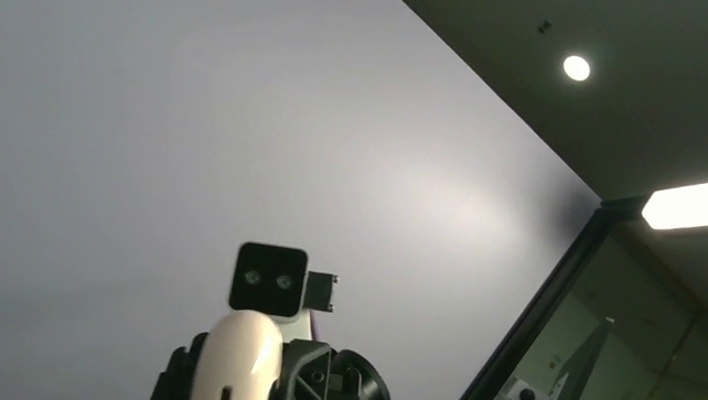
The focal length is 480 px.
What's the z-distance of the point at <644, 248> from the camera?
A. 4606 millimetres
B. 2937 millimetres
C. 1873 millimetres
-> B.
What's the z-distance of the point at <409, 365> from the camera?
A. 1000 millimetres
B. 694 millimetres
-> B.
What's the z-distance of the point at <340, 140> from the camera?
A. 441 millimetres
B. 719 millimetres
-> B.
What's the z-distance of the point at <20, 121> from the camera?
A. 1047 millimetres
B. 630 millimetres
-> B.
